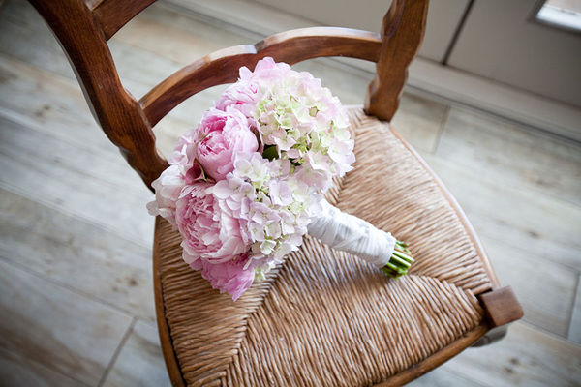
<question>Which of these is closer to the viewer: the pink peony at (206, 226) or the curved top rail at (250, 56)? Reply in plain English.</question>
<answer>Pretty sure it's the pink peony.</answer>
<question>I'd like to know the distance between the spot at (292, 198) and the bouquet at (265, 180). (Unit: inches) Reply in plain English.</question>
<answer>Around 1.3 inches, point to point.</answer>
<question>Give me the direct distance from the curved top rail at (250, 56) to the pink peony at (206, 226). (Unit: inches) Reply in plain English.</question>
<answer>Estimated: 8.7 inches.</answer>
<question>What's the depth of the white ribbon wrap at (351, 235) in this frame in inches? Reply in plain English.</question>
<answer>26.1 inches from the camera.</answer>
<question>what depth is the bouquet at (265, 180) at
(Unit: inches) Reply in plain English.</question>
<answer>Depth: 20.7 inches.</answer>
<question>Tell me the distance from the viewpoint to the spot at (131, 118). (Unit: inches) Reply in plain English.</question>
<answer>The depth is 23.3 inches.</answer>
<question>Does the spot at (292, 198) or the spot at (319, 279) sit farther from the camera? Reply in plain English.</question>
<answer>I'd go with the spot at (319, 279).</answer>
